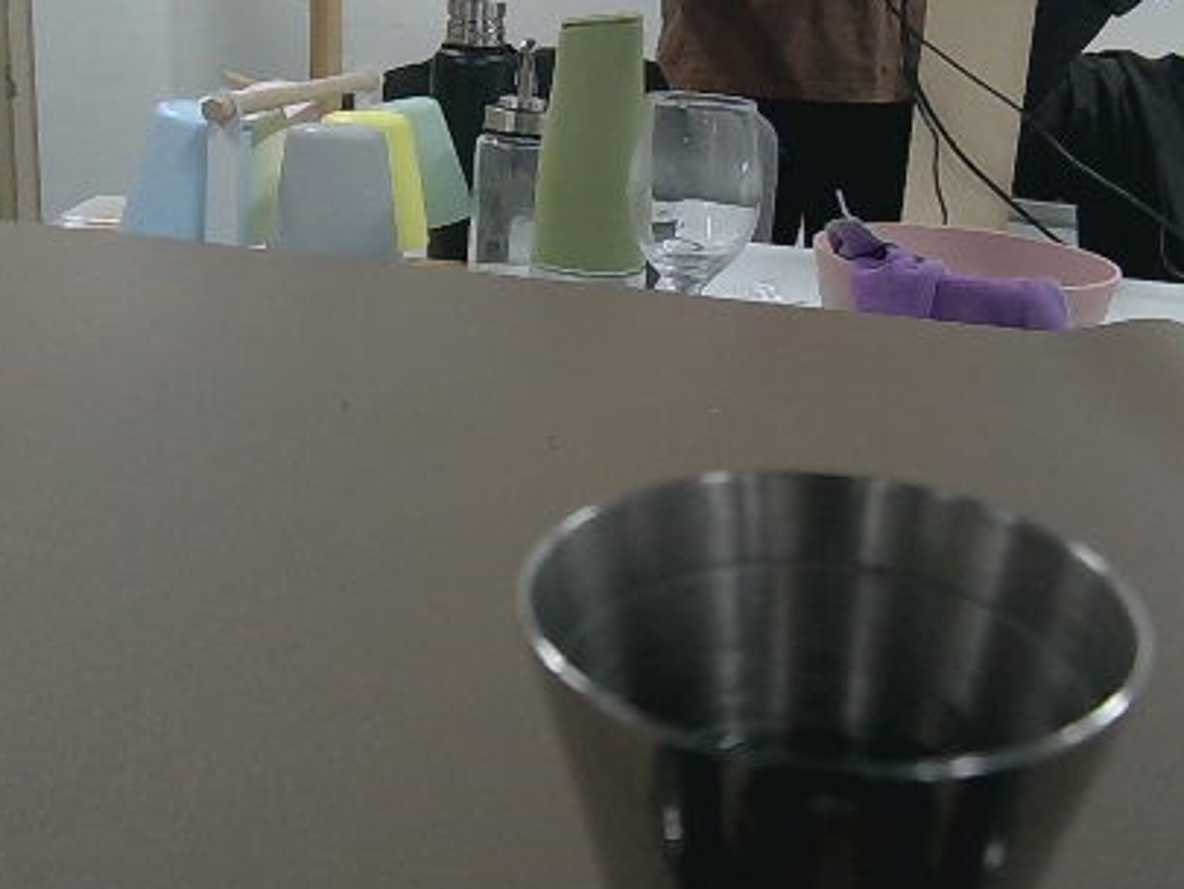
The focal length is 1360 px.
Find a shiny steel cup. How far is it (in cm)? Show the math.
Location: (840, 697)
Opposite edges: (565, 747), (1100, 747)
Span in pixels = 1100 - 565 = 535 px
Actual span ~ 5.0 cm
Depth = focal length * actual span / span in pixels = 1360 * 5.0 / 535 = 12.7 cm
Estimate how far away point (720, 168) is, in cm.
73.7
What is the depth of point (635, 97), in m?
0.80
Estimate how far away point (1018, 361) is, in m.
0.61
